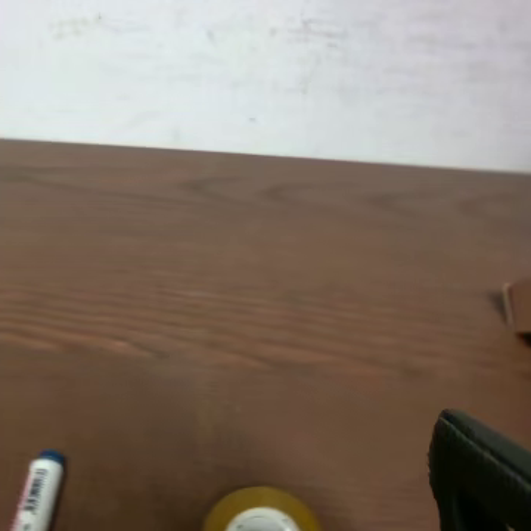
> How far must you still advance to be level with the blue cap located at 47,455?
102 mm
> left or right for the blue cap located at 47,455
Left
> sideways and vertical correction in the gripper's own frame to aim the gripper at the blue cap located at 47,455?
Left: 74 mm, then down: 118 mm
